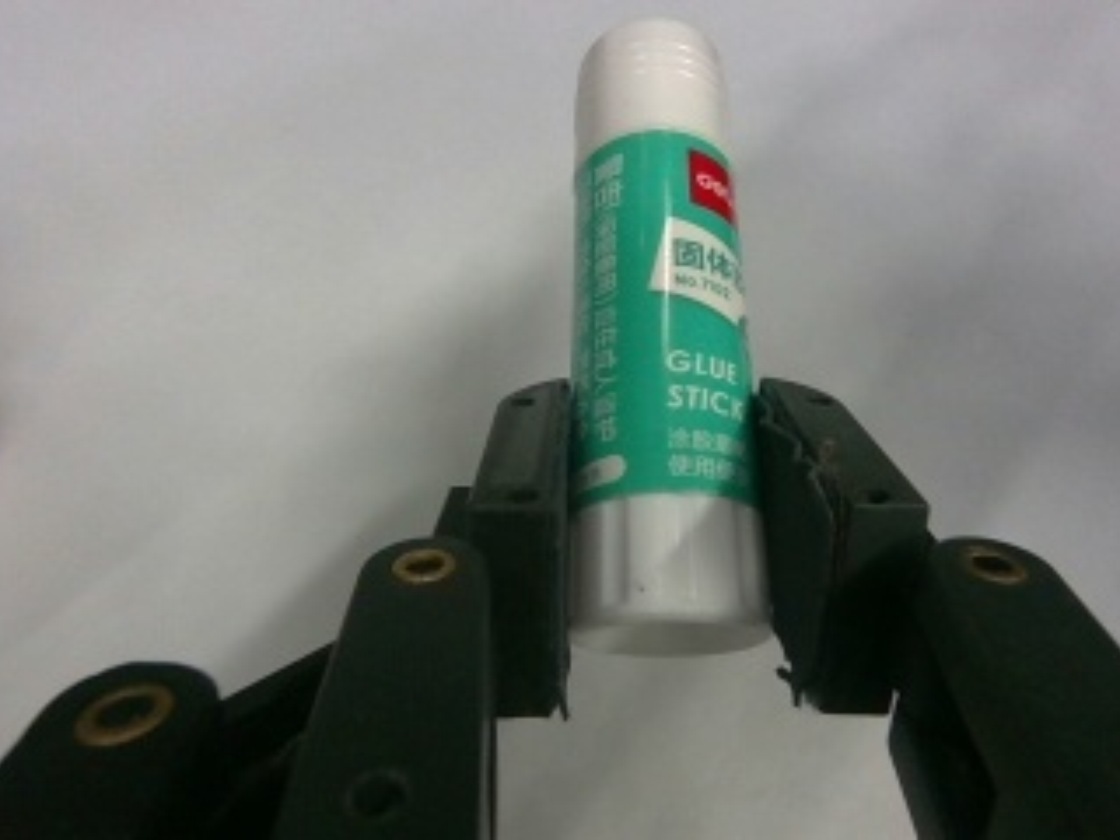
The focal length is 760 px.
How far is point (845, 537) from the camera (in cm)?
7.0
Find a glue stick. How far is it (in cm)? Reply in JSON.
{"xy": [666, 516], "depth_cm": 7.6}
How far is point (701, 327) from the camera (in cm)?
8.5
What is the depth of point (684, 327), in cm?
8.4
